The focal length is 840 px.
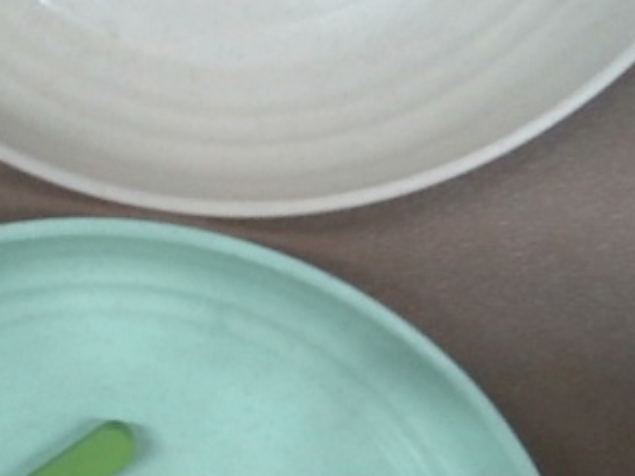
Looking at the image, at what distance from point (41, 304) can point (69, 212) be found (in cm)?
2.2

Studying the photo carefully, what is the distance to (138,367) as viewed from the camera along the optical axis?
0.168 meters

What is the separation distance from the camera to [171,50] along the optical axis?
0.546ft

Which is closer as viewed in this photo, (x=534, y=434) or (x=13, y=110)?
(x=13, y=110)

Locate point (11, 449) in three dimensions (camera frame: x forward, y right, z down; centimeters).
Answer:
(16.7, -6.5, 4.4)

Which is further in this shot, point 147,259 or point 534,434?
point 534,434

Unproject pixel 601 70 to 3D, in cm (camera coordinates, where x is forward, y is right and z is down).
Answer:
(16.2, 5.0, -3.0)

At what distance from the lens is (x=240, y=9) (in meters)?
0.170

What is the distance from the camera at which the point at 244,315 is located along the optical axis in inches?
6.46

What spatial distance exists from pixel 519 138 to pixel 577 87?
0.014 m

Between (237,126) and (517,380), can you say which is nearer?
(237,126)

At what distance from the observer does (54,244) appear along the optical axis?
0.150m

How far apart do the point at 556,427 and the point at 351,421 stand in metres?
0.049

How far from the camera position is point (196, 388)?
170 mm

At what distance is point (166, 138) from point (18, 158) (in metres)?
0.029

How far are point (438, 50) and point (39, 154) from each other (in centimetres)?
7.9

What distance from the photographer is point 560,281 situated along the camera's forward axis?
187 mm

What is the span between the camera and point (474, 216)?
18.3 centimetres

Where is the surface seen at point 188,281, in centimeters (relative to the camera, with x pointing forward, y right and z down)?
(15.9, -2.5, 0.8)

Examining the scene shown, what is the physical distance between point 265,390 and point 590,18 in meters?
0.094

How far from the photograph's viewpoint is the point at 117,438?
0.543 ft
